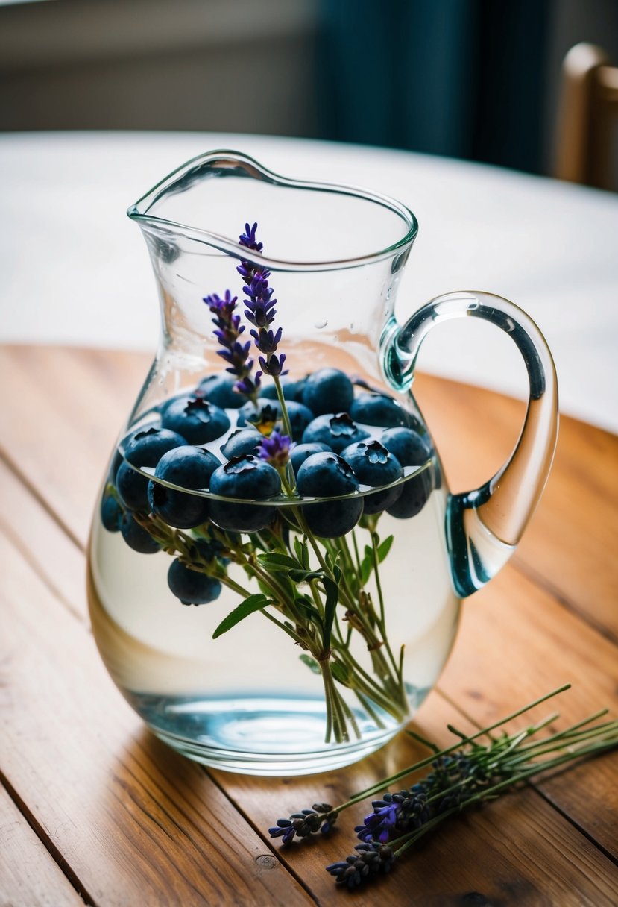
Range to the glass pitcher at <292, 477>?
That's 47.5 cm.
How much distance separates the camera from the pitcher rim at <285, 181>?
The pitcher rim at <285, 181> sits about 53.3 cm away.
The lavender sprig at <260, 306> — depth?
The camera is 46.1 cm from the lavender sprig at <260, 306>.
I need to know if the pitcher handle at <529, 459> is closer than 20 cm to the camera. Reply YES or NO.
NO.
